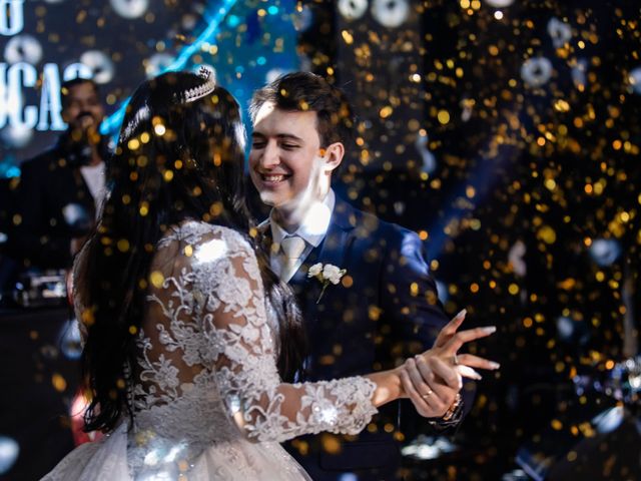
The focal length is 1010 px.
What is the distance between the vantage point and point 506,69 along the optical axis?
4059 millimetres

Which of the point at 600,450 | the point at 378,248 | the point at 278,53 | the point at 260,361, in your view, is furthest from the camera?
the point at 278,53

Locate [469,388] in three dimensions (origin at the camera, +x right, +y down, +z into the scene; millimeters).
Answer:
(294, 292, 2008)

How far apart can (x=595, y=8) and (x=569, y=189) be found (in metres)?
0.70

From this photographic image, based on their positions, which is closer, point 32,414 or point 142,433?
point 142,433

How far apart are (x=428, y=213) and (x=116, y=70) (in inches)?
53.9

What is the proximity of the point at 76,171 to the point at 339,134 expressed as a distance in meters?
1.73

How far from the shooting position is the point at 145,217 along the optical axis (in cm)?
161

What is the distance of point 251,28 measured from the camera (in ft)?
13.1

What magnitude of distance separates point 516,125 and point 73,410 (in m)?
2.15

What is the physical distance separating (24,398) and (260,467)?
241 cm

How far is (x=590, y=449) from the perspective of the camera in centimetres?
329

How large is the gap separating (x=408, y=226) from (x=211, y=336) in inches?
106

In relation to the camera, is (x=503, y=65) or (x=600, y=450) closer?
(x=600, y=450)

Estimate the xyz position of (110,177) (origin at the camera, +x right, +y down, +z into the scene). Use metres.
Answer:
(-0.35, -0.10, 1.69)

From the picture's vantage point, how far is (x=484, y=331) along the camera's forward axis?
1.53 metres

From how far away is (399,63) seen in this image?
162 inches

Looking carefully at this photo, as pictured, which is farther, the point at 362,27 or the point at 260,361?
the point at 362,27

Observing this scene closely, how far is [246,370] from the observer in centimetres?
149

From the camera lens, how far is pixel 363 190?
4.12 meters

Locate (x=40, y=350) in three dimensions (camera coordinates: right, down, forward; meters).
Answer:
(-1.08, 0.42, 3.90)

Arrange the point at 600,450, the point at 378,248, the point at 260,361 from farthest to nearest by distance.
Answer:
the point at 600,450
the point at 378,248
the point at 260,361

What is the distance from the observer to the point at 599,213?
391 cm
